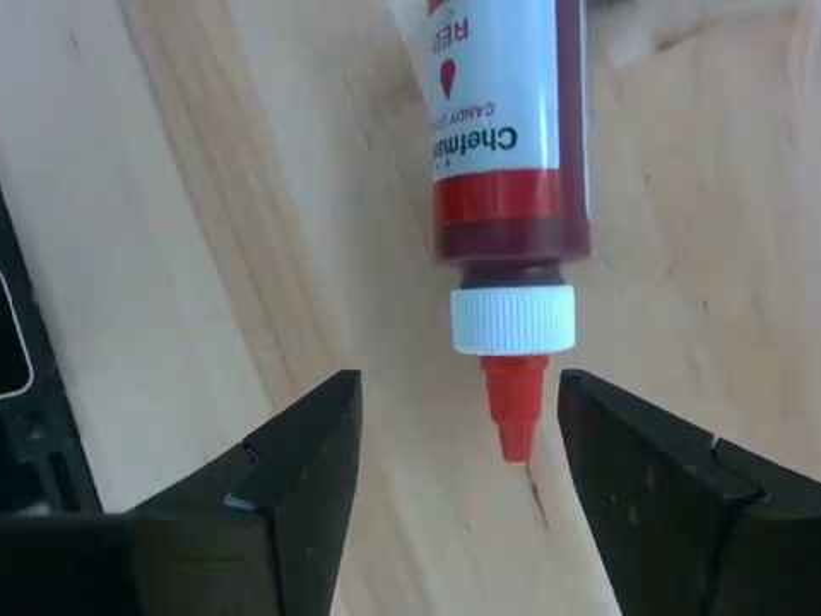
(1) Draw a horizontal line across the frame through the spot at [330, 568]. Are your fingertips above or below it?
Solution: above
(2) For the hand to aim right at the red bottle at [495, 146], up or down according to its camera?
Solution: up
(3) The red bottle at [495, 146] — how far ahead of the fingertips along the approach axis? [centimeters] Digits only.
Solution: 1.8
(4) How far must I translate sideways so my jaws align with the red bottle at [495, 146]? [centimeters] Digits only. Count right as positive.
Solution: 0.4
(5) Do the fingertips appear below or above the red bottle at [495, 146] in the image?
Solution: below
